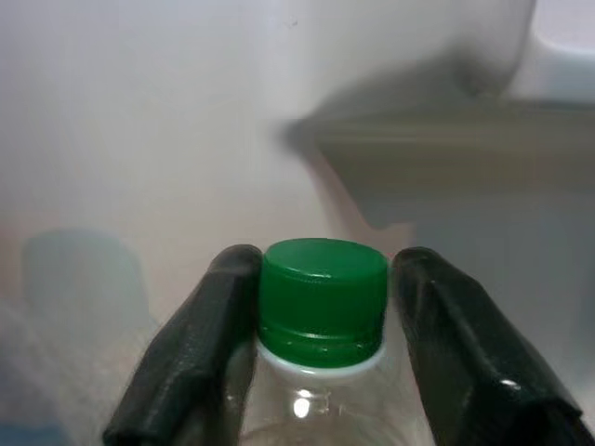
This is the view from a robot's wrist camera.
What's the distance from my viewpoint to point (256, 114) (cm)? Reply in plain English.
The range from the camera to point (256, 114) is 10.9 cm.
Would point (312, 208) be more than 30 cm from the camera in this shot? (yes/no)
no
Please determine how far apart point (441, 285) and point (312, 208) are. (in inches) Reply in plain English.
In the real scene, point (441, 285) and point (312, 208) are separated by 2.2 in, point to point.
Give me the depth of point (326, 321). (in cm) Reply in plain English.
Measured from the camera, point (326, 321) is 7.5 cm away.
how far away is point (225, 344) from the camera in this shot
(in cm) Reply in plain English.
Point (225, 344) is at a depth of 6.3 cm.
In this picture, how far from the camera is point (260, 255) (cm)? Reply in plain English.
From the lens, point (260, 255) is about 8.9 cm away.
